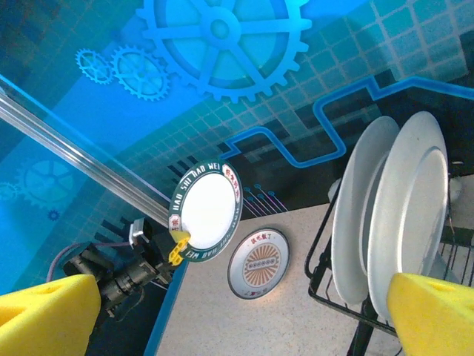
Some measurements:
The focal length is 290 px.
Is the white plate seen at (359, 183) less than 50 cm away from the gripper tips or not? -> yes
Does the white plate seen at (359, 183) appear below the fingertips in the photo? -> no
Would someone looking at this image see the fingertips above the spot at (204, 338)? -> yes
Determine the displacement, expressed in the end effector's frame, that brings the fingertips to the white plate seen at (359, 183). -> right 10.3 cm, down 4.0 cm, forward 15.5 cm
